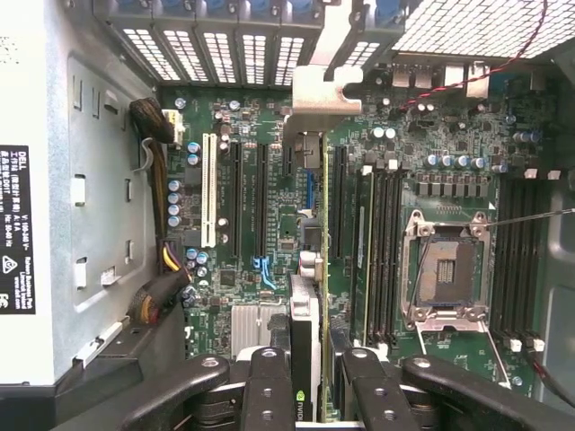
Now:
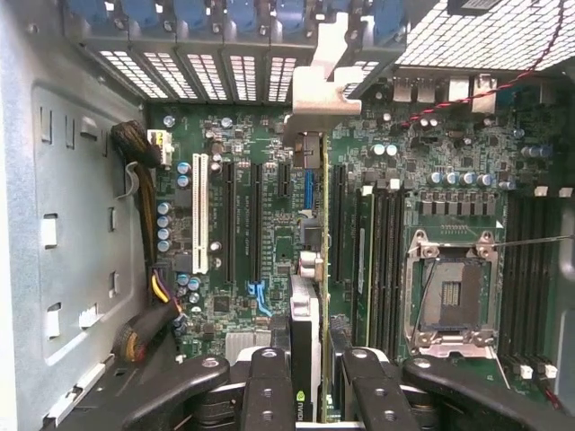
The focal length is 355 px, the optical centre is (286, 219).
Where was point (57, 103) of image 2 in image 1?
[86, 75]
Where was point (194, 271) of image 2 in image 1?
[203, 245]
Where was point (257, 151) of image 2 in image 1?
[263, 132]
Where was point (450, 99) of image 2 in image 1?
[446, 84]
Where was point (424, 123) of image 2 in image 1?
[421, 108]
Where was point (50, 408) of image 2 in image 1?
[78, 351]
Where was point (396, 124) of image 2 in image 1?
[395, 108]
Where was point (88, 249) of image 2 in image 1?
[109, 213]
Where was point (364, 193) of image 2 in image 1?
[364, 172]
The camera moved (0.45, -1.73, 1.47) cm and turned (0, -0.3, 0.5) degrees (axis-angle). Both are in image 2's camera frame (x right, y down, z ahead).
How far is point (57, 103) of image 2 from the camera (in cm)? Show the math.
Same point in image 1: (86, 75)
Lens distortion: small
Without the rotation = (86, 75) rotated by (0, 0.3, -0.5) degrees = (87, 77)
Parallax in x = 87 - 57 = 30 px
Pixels from centre = 87 - 286 = -199 px
Depth = (focal length · move right - pixels from centre · move ahead) / parallax = (355 · 0.45 - (-199) · 1.47) / 30 = (159.75 - (-292.53)) / 30 = 452.28 / 30 = 15.1 cm
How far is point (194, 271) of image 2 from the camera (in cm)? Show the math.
Same point in image 1: (203, 245)
Lens distortion: small
Without the rotation = (203, 245) rotated by (0, 0.3, -0.5) degrees = (205, 246)
Parallax in y = 246 - 271 = -25 px
Pixels from centre = 246 - 219 = 27 px
Depth = (focal length · move down - pixels from centre · move ahead) / parallax = (355 · (-1.73) - 27 · 1.47) / (-25) = (-614.15 - 39.69) / (-25) = -653.84 / (-25) = 26.2 cm
